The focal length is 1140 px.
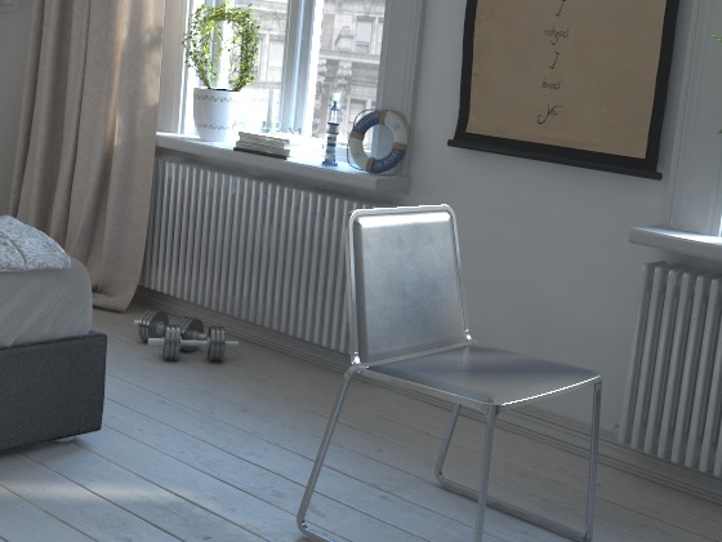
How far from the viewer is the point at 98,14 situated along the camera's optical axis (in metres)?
4.70

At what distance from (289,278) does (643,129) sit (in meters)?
1.49

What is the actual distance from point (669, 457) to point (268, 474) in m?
1.19

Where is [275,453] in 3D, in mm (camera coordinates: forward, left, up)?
(3341, 248, -527)

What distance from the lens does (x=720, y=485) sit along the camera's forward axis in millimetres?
3288

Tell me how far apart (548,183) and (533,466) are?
2.91 ft

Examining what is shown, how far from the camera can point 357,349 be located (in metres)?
2.72

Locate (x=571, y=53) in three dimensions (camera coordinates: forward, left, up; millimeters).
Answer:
(3484, -649, 670)

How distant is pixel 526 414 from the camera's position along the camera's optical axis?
3.73 metres

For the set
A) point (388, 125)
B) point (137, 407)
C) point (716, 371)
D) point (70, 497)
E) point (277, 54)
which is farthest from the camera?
point (277, 54)

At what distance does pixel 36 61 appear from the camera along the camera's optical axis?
5009mm

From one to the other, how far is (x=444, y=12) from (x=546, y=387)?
168 cm

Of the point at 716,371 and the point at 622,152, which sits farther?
the point at 622,152

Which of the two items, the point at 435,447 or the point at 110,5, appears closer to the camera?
the point at 435,447

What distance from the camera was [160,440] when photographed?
3.36 m

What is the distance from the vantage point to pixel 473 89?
3.75 metres

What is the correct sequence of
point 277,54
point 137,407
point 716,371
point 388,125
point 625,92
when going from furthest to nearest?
point 277,54, point 388,125, point 137,407, point 625,92, point 716,371

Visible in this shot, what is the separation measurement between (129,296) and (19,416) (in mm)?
1702

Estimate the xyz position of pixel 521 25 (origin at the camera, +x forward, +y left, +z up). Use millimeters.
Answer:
(3594, -510, 780)

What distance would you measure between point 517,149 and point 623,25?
53cm

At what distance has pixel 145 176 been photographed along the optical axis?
4.68 meters

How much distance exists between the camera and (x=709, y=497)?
3287 mm

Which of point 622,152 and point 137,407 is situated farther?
point 137,407
